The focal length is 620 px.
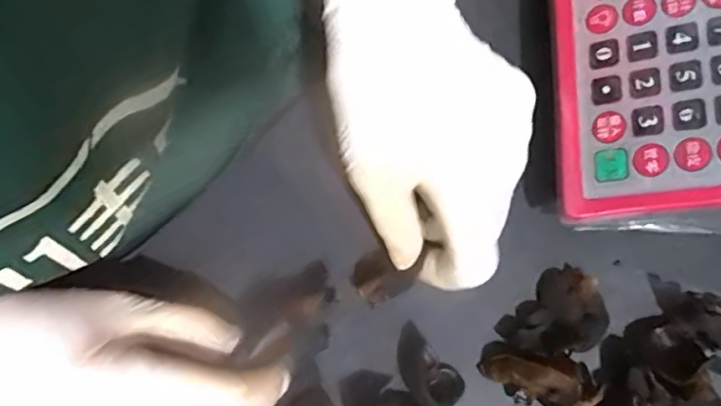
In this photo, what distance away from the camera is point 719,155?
0.24 meters

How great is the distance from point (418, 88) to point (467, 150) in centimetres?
3.2

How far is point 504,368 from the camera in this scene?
0.914ft

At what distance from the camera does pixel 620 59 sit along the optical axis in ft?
0.91

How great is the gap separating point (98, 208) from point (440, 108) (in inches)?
5.06

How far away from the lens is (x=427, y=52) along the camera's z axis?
250mm

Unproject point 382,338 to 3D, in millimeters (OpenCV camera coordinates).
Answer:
(11, 68, 308)

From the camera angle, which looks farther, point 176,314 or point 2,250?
point 176,314

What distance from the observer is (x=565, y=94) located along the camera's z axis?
288mm

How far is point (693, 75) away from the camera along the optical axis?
10.11 inches

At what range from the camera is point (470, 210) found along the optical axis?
0.25m

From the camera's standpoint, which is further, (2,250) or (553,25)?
(553,25)

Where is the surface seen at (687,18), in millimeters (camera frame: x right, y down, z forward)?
(145, -82, 265)

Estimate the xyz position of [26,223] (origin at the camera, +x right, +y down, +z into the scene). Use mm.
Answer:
(-93, 6, 189)

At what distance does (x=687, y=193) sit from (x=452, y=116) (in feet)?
0.34

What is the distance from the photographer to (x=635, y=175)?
261 mm

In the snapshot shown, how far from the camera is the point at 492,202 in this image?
253mm

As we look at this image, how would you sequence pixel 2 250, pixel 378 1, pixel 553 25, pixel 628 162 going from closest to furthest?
pixel 2 250, pixel 378 1, pixel 628 162, pixel 553 25

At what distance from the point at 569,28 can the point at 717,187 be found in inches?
4.07

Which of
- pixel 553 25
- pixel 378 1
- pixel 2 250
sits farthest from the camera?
pixel 553 25

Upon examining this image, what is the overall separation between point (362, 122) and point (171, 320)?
0.11 metres

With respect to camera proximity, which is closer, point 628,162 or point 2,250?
point 2,250

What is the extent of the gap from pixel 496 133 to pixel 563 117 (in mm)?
52
